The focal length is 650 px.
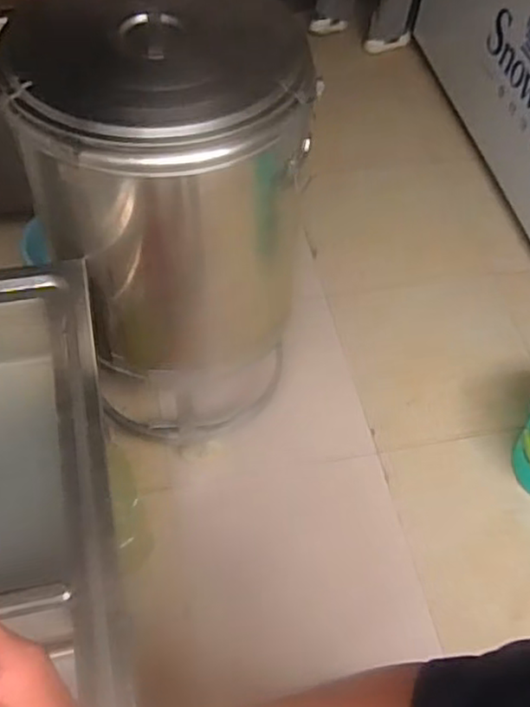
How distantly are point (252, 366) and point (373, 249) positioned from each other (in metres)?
1.217

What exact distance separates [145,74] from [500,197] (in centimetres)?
180.3

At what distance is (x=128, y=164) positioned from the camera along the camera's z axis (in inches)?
42.51

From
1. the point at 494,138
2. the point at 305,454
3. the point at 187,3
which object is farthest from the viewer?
the point at 494,138

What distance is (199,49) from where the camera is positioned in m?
1.111

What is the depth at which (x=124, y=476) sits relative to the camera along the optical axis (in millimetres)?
1488

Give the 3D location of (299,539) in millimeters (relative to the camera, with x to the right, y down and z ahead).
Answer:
(96, 524, 1795)

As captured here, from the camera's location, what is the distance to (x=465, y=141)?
2.707 meters

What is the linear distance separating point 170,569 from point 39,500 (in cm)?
50.1

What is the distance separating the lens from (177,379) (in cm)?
154.1

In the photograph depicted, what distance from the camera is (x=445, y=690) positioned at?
0.367 meters

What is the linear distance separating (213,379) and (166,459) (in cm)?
33.7

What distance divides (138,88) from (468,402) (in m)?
1.419

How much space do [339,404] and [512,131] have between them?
4.079 ft

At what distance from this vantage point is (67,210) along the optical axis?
4.014ft

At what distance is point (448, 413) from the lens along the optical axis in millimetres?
2025

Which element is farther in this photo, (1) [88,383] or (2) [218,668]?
(2) [218,668]

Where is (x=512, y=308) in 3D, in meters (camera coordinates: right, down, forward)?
(0.854, -0.150, 2.265)

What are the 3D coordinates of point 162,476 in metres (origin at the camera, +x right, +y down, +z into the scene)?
(-0.281, 0.342, 1.773)

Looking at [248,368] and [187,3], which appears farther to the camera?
[248,368]

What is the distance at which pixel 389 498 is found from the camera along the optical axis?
182.5cm

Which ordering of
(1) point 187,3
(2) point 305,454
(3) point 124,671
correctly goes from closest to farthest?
(3) point 124,671 → (1) point 187,3 → (2) point 305,454

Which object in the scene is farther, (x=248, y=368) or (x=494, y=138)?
(x=494, y=138)
